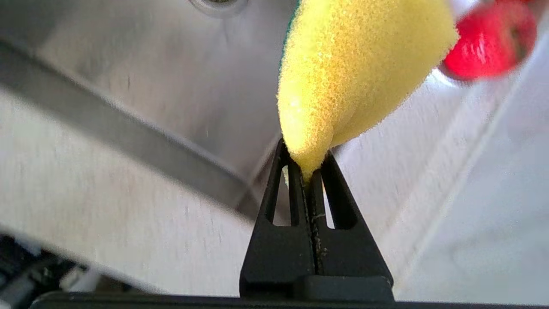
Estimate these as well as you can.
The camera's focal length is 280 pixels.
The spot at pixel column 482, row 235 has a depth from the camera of 264mm.
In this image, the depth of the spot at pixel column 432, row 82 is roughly 321mm.
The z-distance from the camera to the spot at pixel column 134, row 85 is 422mm.
